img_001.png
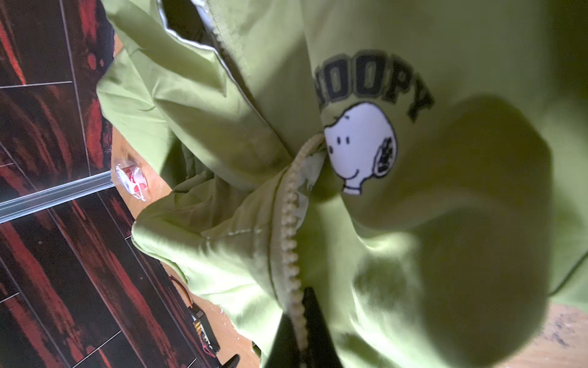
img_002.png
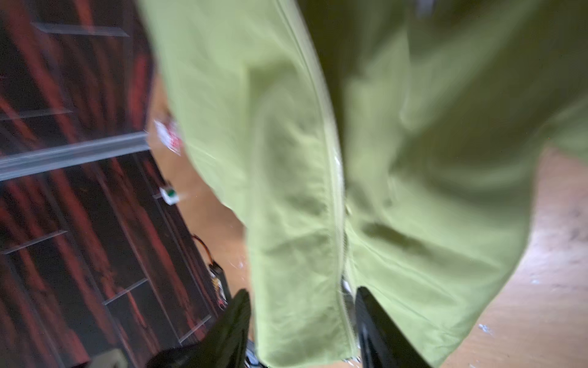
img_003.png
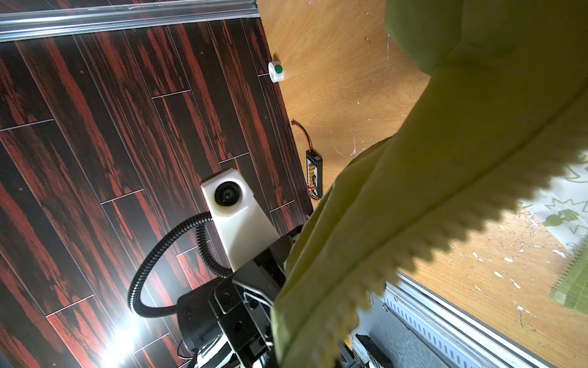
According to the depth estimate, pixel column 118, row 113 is 584 millimetres from the camera.
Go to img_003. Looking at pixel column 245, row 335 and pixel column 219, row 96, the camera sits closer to pixel column 245, row 335.
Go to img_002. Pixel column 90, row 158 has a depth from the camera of 662 millimetres.
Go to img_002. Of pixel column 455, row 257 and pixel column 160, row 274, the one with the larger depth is pixel column 160, row 274.
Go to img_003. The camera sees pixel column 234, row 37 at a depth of 686 millimetres.
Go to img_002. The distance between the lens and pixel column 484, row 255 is 116 millimetres.
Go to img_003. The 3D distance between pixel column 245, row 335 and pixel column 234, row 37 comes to 816 millimetres.
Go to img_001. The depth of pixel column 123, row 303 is 645 millimetres.
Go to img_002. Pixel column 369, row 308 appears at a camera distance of 75 millimetres.
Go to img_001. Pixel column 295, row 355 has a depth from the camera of 62 millimetres.
